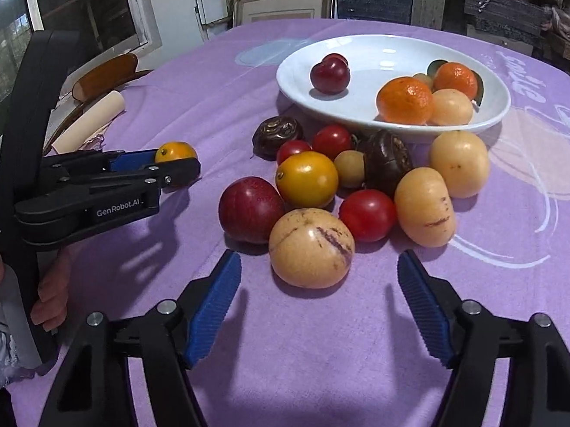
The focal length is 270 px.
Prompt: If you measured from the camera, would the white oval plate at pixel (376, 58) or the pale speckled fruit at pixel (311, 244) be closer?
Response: The pale speckled fruit is closer.

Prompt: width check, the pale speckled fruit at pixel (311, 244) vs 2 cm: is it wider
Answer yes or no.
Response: Yes

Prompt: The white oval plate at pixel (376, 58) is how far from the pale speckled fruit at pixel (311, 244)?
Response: Just about 31.0 cm.

